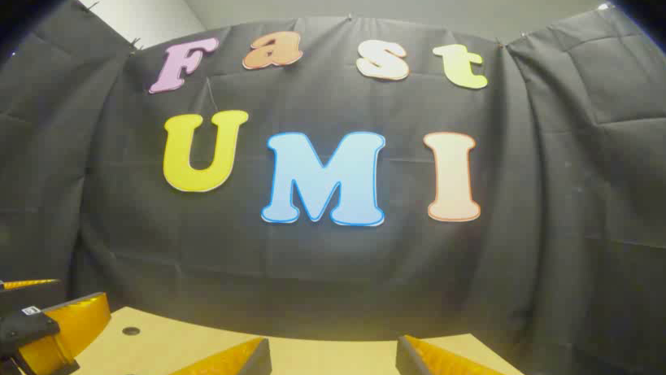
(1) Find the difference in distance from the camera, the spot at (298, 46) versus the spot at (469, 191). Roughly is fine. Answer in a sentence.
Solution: The spot at (298, 46) sits 0.13 meters further back.
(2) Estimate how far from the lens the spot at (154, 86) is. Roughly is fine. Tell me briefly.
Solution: 0.75 meters from the camera.
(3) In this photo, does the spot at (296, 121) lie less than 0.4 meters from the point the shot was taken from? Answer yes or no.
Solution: no
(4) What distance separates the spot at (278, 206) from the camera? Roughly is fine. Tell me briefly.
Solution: 0.67 meters or so.
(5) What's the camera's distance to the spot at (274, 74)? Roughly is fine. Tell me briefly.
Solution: 0.77 meters, roughly.
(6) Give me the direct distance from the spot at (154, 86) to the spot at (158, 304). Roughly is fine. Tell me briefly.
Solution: Roughly 0.86 meters.
